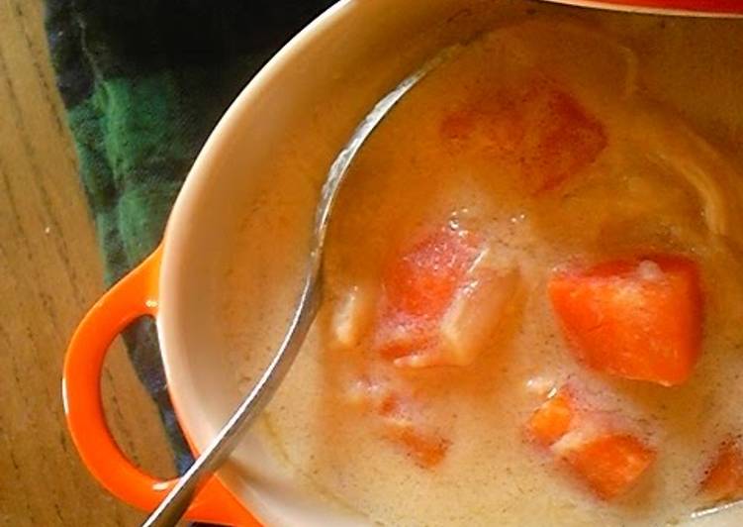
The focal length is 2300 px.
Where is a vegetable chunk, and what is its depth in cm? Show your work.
Pixel: (633, 317)
Edge pixels: (550, 297), (700, 333)
Apparent span = √((700 − 550)² + (333 − 297)²) = 154 px
Physical span ≈ 2.9 cm
Depth = focal length × physical span ÷ apparent span = 2300 × 2.9 ÷ 154 = 43.3 cm
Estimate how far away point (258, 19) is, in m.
0.45
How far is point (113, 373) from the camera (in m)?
0.47
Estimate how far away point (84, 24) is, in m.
0.46
